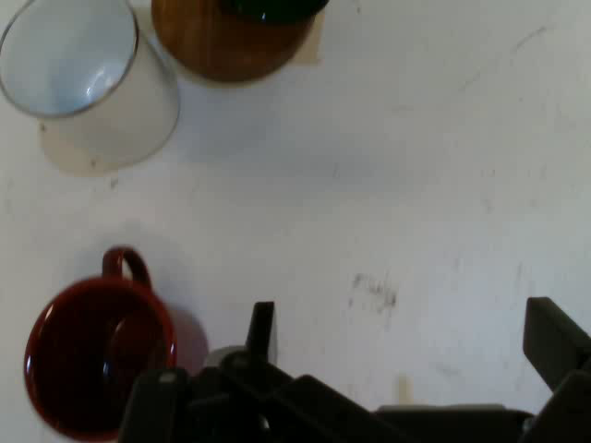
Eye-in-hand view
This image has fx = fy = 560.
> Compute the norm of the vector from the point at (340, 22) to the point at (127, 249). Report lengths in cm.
26 centimetres
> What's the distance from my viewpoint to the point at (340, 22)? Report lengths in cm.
48 centimetres
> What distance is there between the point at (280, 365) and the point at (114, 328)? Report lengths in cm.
13 centimetres
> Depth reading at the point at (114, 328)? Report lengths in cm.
43 centimetres
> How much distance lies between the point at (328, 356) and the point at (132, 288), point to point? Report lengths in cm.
15 centimetres
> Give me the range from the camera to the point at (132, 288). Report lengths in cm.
38 centimetres
